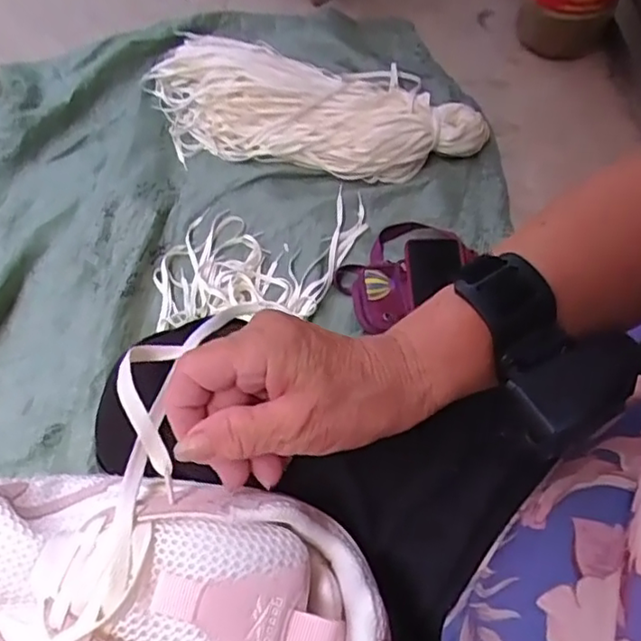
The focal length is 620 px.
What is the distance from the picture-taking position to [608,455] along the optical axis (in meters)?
0.308

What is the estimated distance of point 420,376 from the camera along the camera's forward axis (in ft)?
0.911

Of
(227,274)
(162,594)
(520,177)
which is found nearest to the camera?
(162,594)

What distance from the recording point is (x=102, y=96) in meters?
1.031

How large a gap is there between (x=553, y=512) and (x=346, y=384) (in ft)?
0.415

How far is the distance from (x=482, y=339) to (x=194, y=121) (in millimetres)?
853

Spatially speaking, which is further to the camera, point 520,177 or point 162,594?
point 520,177

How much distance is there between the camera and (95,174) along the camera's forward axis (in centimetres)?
96.3

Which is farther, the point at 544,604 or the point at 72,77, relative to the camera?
the point at 72,77

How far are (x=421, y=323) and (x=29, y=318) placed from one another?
74.0 centimetres

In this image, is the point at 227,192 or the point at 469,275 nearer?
the point at 469,275

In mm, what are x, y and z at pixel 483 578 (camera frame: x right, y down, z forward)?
(84, 133, 320)

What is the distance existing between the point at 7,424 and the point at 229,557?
2.090ft

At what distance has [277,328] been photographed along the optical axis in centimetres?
26.3

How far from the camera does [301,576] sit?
0.274 metres

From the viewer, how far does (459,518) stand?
0.327 m

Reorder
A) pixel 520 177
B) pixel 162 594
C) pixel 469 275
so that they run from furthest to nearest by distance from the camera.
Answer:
pixel 520 177 → pixel 469 275 → pixel 162 594

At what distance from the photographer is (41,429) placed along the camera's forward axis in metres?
0.783

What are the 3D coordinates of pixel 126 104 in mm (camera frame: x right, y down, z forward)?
(-323, -360, 1033)

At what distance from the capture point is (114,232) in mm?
915

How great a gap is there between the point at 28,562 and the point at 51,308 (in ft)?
2.221

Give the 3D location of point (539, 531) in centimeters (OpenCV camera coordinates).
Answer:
(10.5, 10.1, 29.7)

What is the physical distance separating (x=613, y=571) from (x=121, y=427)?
42.5 centimetres
